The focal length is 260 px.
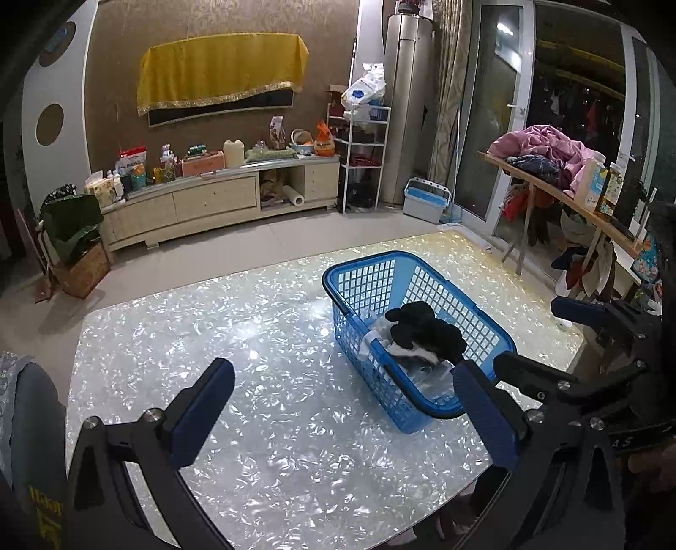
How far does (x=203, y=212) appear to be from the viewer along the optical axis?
1.42 metres

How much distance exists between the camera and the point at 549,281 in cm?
146.4

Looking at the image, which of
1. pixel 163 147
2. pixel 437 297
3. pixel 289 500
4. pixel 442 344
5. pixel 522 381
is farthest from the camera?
pixel 163 147

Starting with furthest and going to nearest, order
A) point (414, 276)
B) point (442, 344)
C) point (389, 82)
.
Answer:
point (389, 82) > point (414, 276) > point (442, 344)

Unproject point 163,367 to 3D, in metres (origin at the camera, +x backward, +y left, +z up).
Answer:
(-0.351, 0.306, -0.144)

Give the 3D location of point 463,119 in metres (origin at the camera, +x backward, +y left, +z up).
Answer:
(-1.670, -1.016, 1.360)

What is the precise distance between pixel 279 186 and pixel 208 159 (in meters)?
0.64

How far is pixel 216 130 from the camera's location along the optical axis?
4.578 ft

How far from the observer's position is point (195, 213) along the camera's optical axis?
54.79 inches

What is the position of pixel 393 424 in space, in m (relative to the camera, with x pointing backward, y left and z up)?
(-0.326, -0.074, -0.202)

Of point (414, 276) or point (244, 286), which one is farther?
point (244, 286)

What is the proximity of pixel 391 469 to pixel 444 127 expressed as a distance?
2.18 metres

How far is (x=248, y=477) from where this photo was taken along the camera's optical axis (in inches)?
9.65

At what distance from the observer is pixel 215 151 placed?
50.38 inches

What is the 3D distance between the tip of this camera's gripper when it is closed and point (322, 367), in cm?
28.7

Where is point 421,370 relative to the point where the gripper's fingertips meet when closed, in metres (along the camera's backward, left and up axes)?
(-0.183, -0.105, -0.079)

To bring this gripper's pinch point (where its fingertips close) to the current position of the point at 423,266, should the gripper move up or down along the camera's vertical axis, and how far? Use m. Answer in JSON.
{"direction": "up", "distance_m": 0.062}

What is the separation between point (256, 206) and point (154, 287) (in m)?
0.83

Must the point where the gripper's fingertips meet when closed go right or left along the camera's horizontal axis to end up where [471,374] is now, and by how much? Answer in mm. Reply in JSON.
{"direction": "right", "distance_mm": 52}

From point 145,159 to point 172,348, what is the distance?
1443 mm

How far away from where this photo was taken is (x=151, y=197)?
3.816 ft

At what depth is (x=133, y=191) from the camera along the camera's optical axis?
1.09 metres

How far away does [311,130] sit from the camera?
1.72 m

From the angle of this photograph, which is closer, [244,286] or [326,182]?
[244,286]

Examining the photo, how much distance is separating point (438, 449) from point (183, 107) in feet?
6.50

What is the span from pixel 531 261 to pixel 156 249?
275.2 cm

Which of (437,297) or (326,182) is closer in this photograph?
(437,297)
